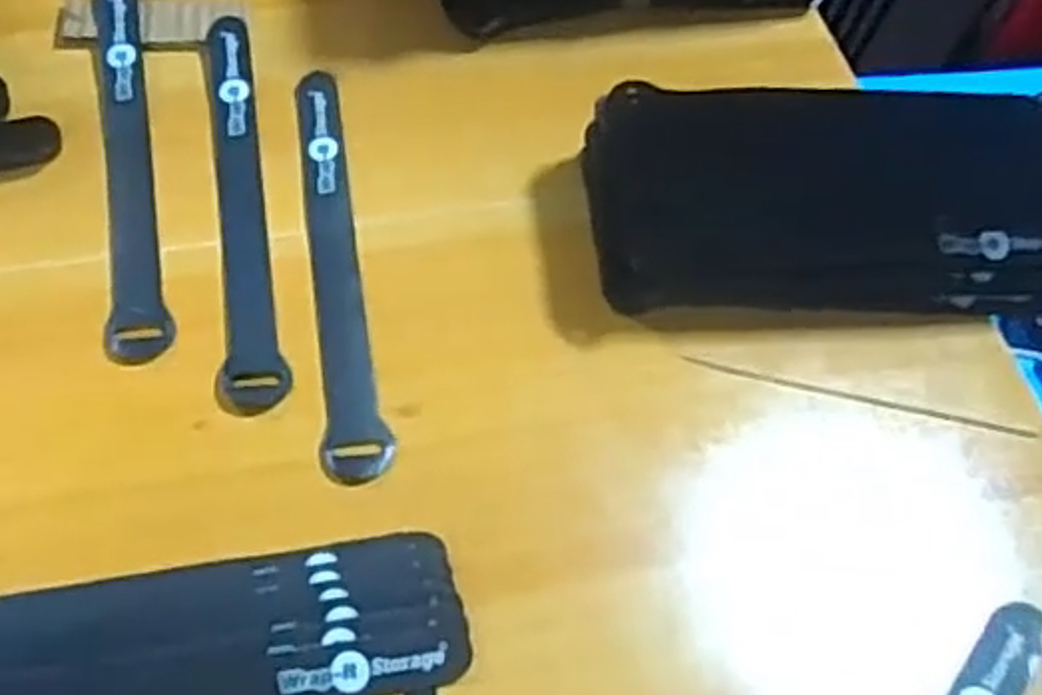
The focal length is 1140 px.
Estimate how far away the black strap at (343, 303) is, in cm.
46.9
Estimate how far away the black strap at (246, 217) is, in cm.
47.8
